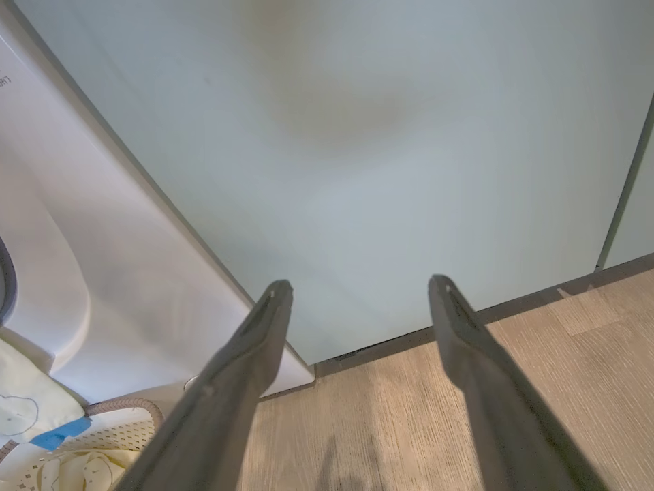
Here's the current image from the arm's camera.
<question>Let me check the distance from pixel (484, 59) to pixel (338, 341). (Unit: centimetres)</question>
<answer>35.5</answer>
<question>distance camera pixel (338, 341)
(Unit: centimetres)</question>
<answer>44.6</answer>
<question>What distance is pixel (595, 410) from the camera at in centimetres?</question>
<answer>38.6</answer>
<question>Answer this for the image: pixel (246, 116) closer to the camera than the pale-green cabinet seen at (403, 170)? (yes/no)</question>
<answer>yes</answer>
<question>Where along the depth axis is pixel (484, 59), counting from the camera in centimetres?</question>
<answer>22.6</answer>
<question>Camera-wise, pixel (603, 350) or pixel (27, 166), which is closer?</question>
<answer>pixel (27, 166)</answer>
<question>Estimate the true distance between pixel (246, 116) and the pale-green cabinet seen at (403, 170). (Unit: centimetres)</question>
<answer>13.0</answer>
